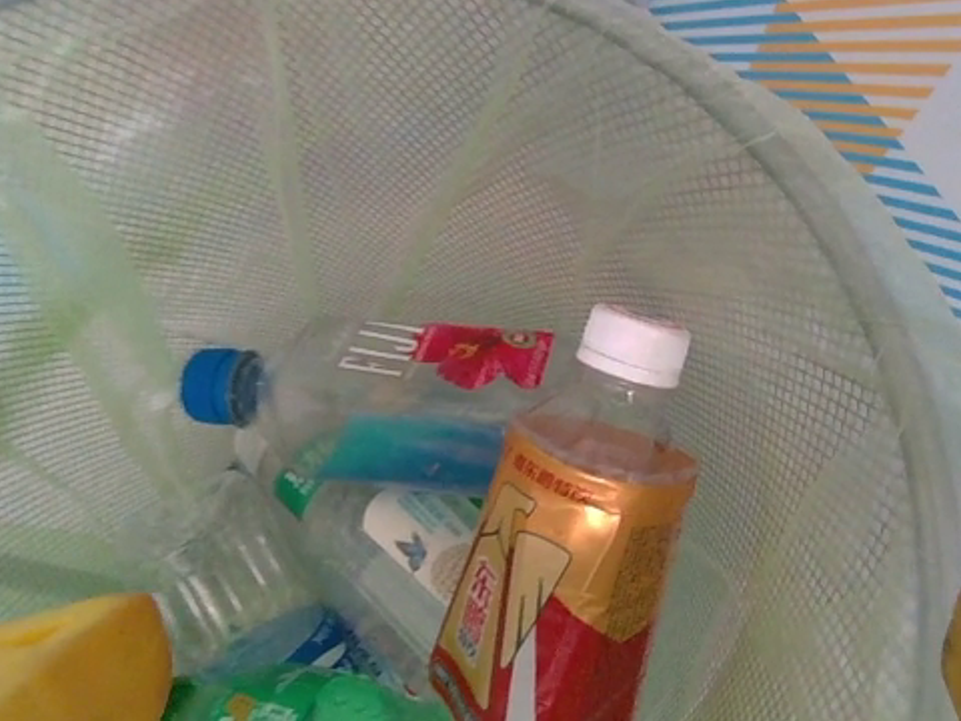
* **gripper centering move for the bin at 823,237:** Right 5.4cm, up 2.1cm.
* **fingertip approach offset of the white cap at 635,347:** 12.3cm.
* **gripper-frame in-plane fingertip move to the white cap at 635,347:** Right 2.3cm, down 2.4cm.
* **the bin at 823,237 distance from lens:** 15.7cm.
